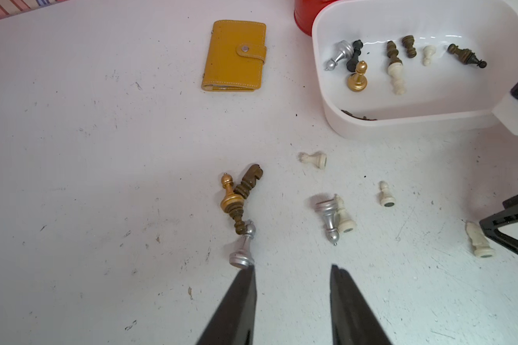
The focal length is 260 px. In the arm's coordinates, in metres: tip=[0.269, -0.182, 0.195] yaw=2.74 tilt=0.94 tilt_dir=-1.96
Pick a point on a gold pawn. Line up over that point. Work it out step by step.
Gold pawn: at (230, 197)
Where the gripper would land: (293, 279)
Error right in the picture ≈ -0.066 m
Error up in the picture ≈ 0.072 m
Picture right, in the arm's axes = (cos(yaw), sin(yaw)) = (cos(2.74), sin(2.74)) = (-0.920, 0.391)
Picture up, in the arm's axes = (-sin(yaw), cos(yaw)) = (-0.391, -0.920)
Move = error right * picture right + error up * picture up = -0.066 * (-0.920, 0.391) + 0.072 * (-0.391, -0.920) = (0.033, -0.092) m
New position = tip + move = (0.269, -0.182) + (0.033, -0.092) = (0.302, -0.274) m
Distance to move = sqrt(0.033^2 + (-0.092)^2) = 0.098 m
Lined up to begin with (within 0.02 m)? 0.098 >= 0.02, so no
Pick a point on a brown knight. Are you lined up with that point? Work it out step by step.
Brown knight: at (251, 179)
Where the gripper would land: (293, 279)
Error right in the picture ≈ -0.046 m
Error up in the picture ≈ 0.092 m
Picture right, in the arm's axes = (cos(yaw), sin(yaw)) = (cos(2.74), sin(2.74)) = (-0.920, 0.391)
Picture up, in the arm's axes = (-sin(yaw), cos(yaw)) = (-0.391, -0.920)
Move = error right * picture right + error up * picture up = -0.046 * (-0.920, 0.391) + 0.092 * (-0.391, -0.920) = (0.006, -0.103) m
New position = tip + move = (0.269, -0.182) + (0.006, -0.103) = (0.275, -0.285) m
Distance to move = sqrt(0.006^2 + (-0.103)^2) = 0.103 m
Lined up (within 0.02 m)? 0.103 >= 0.02, so no
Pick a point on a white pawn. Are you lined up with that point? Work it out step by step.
White pawn: at (313, 160)
Where the gripper would land: (293, 279)
Error right in the picture ≈ 0.024 m
Error up in the picture ≈ 0.115 m
Picture right, in the arm's axes = (cos(yaw), sin(yaw)) = (cos(2.74), sin(2.74)) = (-0.920, 0.391)
Picture up, in the arm's axes = (-sin(yaw), cos(yaw)) = (-0.391, -0.920)
Move = error right * picture right + error up * picture up = 0.024 * (-0.920, 0.391) + 0.115 * (-0.391, -0.920) = (-0.067, -0.096) m
New position = tip + move = (0.269, -0.182) + (-0.067, -0.096) = (0.202, -0.278) m
Distance to move = sqrt((-0.067)^2 + (-0.096)^2) = 0.117 m
Lined up (within 0.02 m)? 0.117 >= 0.02, so no
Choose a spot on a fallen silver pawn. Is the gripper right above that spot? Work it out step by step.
Fallen silver pawn: at (243, 249)
Where the gripper would land: (293, 279)
Error right in the picture ≈ -0.050 m
Error up in the picture ≈ 0.024 m
Picture right, in the arm's axes = (cos(yaw), sin(yaw)) = (cos(2.74), sin(2.74)) = (-0.920, 0.391)
Picture up, in the arm's axes = (-sin(yaw), cos(yaw)) = (-0.391, -0.920)
Move = error right * picture right + error up * picture up = -0.050 * (-0.920, 0.391) + 0.024 * (-0.391, -0.920) = (0.037, -0.042) m
New position = tip + move = (0.269, -0.182) + (0.037, -0.042) = (0.306, -0.224) m
Distance to move = sqrt(0.037^2 + (-0.042)^2) = 0.056 m
Lined up (within 0.02 m)? 0.056 >= 0.02, so no
